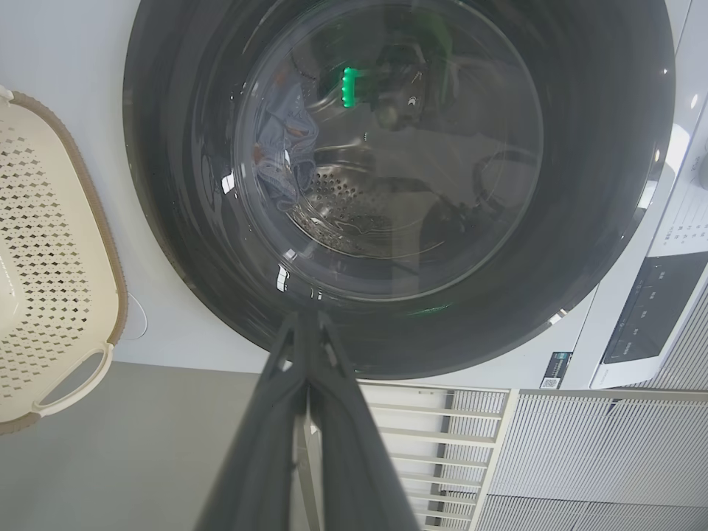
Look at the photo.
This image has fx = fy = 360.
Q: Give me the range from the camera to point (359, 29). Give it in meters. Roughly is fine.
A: 0.31 meters
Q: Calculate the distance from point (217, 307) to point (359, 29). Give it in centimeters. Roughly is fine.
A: 31 centimeters
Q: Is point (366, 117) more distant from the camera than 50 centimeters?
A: nope
